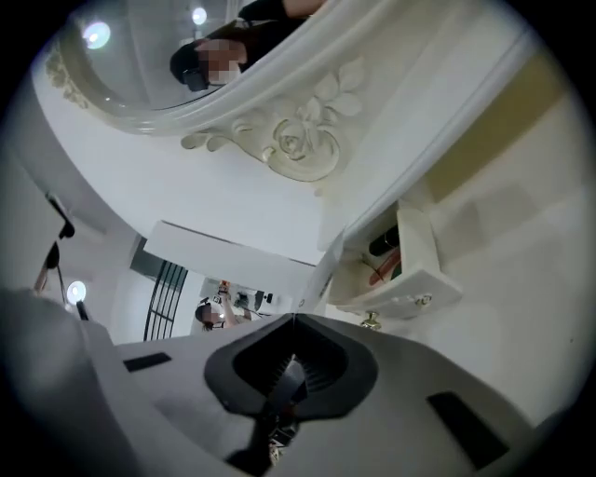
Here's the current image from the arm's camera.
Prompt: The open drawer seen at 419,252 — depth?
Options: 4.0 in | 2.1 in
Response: 4.0 in

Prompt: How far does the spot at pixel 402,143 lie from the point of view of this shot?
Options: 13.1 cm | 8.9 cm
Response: 8.9 cm

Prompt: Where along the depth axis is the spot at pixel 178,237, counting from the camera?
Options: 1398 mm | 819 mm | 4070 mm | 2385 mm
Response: 819 mm

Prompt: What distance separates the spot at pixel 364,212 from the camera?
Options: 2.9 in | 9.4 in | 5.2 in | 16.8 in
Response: 5.2 in

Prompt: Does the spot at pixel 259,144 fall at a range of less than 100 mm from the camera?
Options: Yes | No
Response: No

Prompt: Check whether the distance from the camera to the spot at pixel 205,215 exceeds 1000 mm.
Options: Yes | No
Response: No

